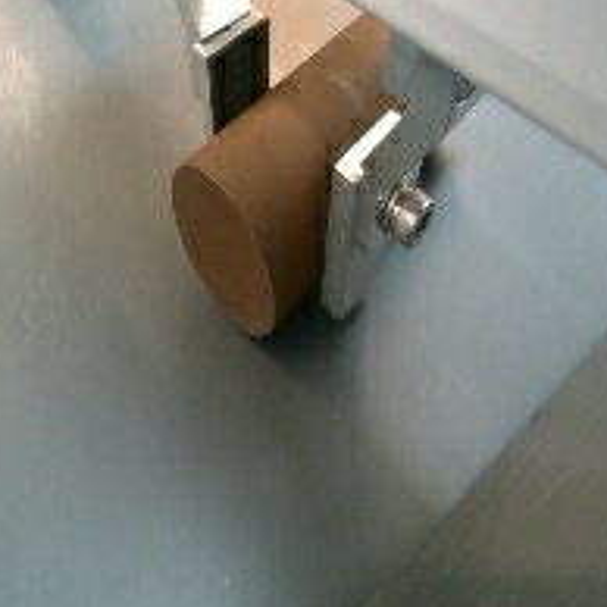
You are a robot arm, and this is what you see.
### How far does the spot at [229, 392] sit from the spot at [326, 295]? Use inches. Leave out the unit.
1.3

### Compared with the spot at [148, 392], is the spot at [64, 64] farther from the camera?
Yes

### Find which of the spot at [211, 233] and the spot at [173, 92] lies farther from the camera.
spot at [173, 92]

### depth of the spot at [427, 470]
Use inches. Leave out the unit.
5.1

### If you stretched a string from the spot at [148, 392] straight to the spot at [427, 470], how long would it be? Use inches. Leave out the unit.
3.0

